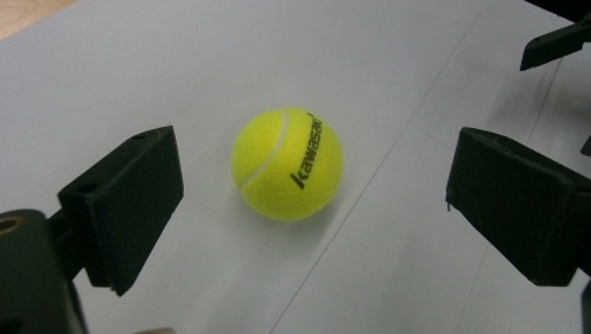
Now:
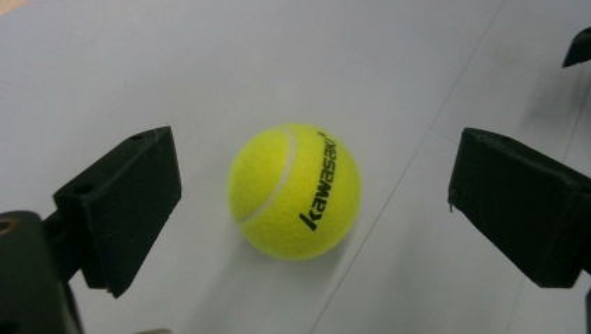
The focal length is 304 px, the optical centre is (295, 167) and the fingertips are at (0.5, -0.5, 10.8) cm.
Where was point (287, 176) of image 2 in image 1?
[281, 143]
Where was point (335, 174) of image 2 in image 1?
[320, 144]
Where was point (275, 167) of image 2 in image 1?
[271, 136]
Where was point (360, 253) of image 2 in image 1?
[344, 225]
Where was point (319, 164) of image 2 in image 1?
[307, 135]
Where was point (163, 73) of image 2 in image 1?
[174, 74]
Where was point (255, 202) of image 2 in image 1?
[255, 165]
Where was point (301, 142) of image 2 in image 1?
[293, 118]
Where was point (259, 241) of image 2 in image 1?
[257, 199]
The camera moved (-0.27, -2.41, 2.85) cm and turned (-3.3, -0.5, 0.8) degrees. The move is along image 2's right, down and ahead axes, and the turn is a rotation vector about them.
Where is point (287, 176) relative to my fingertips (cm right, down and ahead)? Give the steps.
In image 1: (281, 143)
Lens distortion: small
Corrected for the turn = (281, 143) rotated by (3.3, 0.5, -0.8) degrees = (283, 125)
Shift in y = 125 − 176 = -51 px
Pixels from centre = 125 − 167 = -42 px
Depth = (focal length × move down − pixels from centre × move ahead) / shift = (304 × (-2.41) − (-42) × 2.85) / (-51) = (-732.64 − (-119.7)) / (-51) = -612.94 / (-51) = 12.0 cm
Right of the camera = (x − centre x) × depth / focal length = (287 − 295) × 12.0 / 304 = -0.3 cm
Down from the camera = (y − centre y) × depth / focal length = (176 − 167) × 12.0 / 304 = 0.4 cm
From the fingertips = (right, down, depth) − fingertips = (-0.3, 0.4, 12.0) − (0.5, -0.5, 10.8) = (-0.8, 0.9, 1.2) cm
Between the fingers? maybe
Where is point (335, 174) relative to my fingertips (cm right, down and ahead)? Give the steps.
In image 1: (320, 144)
Lens distortion: small
Corrected for the turn = (320, 144) rotated by (3.3, 0.5, -0.8) degrees = (322, 126)
Shift in y = 126 − 174 = -48 px
Pixels from centre = 126 − 167 = -41 px
Depth = (focal length × move down − pixels from centre × move ahead) / shift = (304 × (-2.41) − (-41) × 2.85) / (-48) = (-732.64 − (-116.85)) / (-48) = -615.79 / (-48) = 12.8 cm
Right of the camera = (x − centre x) × depth / focal length = (335 − 295) × 12.8 / 304 = 1.7 cm
Down from the camera = (y − centre y) × depth / focal length = (174 − 167) × 12.8 / 304 = 0.3 cm
From the fingertips = (right, down, depth) − fingertips = (1.7, 0.3, 12.8) − (0.5, -0.5, 10.8) = (1.2, 0.8, 2.0) cm
Between the fingers? no
